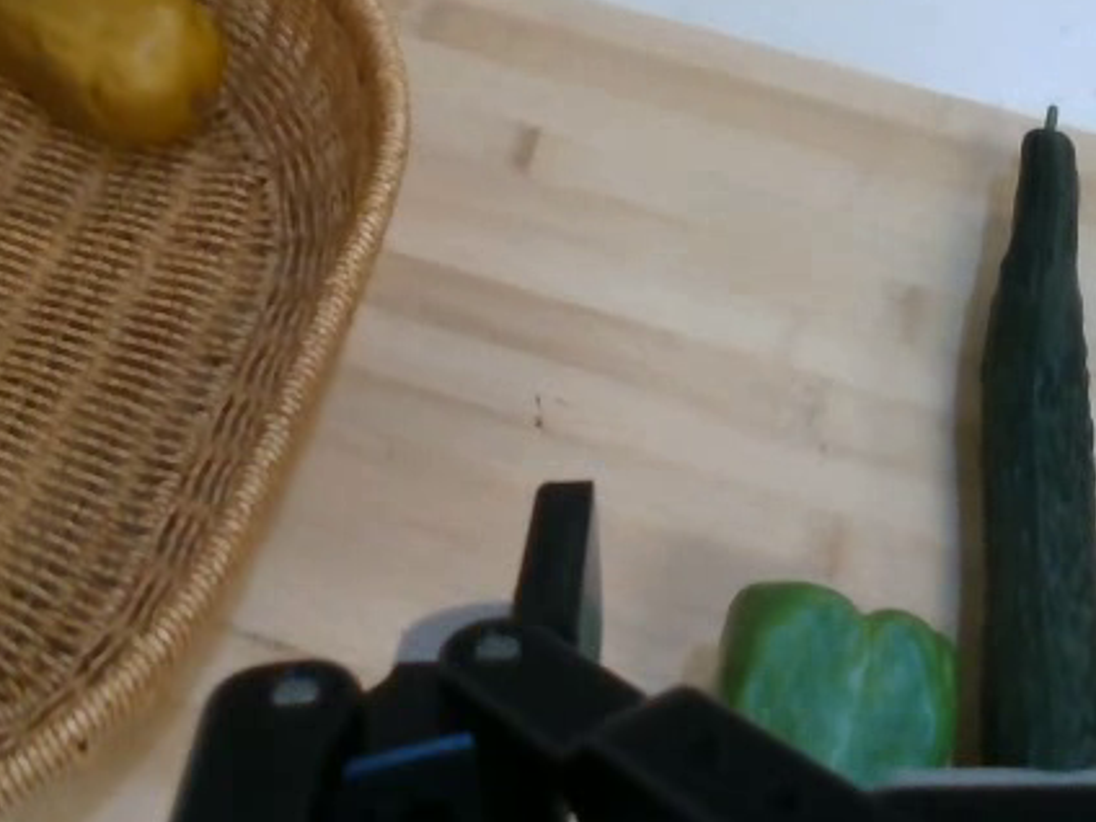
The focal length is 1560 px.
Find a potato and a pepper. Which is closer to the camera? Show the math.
Potato: at (94, 29), depth: about 52.0 cm
Pepper: at (838, 673), depth: about 41.4 cm
Depths: 41.4 < 52.0
Closer: pepper
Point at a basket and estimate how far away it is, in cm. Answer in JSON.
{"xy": [324, 189], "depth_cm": 54.6}
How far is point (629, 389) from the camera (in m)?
0.53
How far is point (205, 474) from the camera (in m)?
0.49
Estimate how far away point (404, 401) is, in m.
0.52
